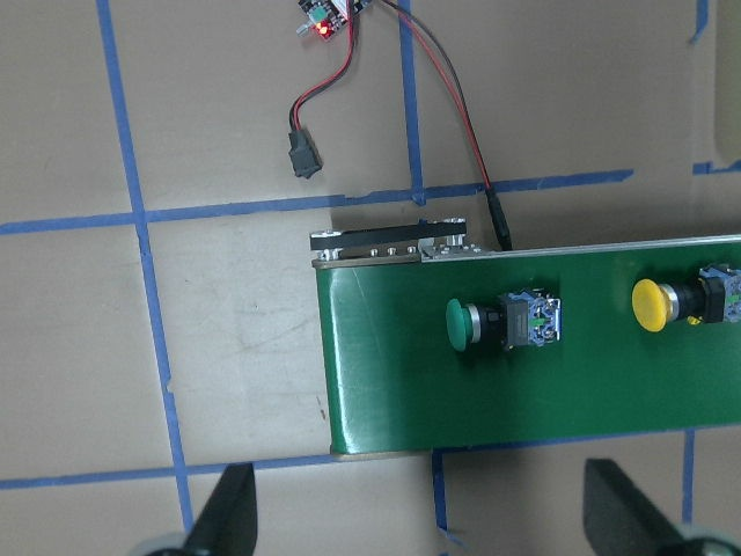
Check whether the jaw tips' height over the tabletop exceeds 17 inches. no
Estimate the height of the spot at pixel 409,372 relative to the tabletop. about 3.0 inches
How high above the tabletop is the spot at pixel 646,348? about 2.9 inches
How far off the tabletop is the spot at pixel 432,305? about 3.0 inches
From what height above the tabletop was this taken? about 18.3 inches
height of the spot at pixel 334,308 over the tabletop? about 2.9 inches
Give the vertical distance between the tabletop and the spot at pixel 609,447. about 0.0 inches
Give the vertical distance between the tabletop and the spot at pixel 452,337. about 3.2 inches
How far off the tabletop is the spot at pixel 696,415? about 2.9 inches
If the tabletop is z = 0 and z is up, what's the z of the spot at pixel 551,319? about 3.9 inches
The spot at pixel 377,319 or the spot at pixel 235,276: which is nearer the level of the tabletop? the spot at pixel 235,276
